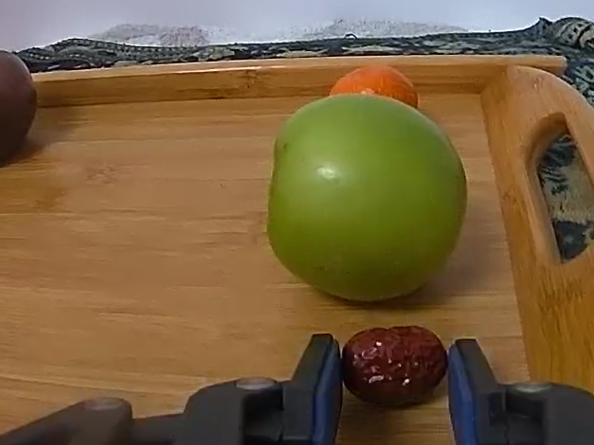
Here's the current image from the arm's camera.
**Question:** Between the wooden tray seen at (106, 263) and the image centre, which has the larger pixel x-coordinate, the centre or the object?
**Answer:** The centre

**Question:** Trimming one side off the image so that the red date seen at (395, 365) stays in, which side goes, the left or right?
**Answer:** Left

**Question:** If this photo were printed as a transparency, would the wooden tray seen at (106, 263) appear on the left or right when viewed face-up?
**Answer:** Left

